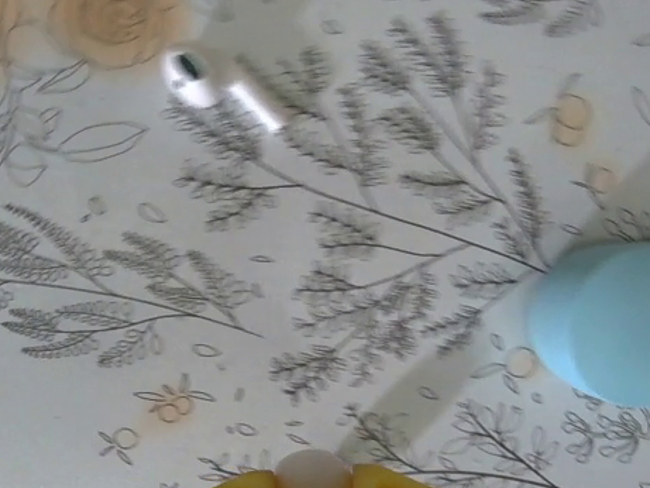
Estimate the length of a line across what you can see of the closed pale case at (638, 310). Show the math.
Actual span ≈ 3.9 cm
Edges: (638, 243), (638, 406)
Span in the image = 406 - 243 = 163 px
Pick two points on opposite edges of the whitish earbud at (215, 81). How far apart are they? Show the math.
Actual span ≈ 2.8 cm
Edges: (163, 64), (279, 103)
Span in the image = √((279 - 163)² + (103 - 64)²) = 122 px
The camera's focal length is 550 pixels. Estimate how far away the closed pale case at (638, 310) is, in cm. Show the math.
Distance = focal length · actual span / span in the image = 550 · 3.9 / 163 = 13.2 cm
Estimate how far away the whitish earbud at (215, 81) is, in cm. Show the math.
Distance = focal length · actual span / span in the image = 550 · 2.8 / 122 = 12.6 cm
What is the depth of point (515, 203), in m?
0.148
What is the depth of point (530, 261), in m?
0.151
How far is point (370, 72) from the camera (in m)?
0.140
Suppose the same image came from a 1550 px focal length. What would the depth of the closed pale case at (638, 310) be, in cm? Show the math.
Distance = focal length · actual span / span in the image = 1550 · 3.9 / 163 = 37.1 cm
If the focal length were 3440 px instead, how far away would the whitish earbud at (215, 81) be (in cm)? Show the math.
Distance = focal length · actual span / span in the image = 3440 · 2.8 / 122 = 79.0 cm
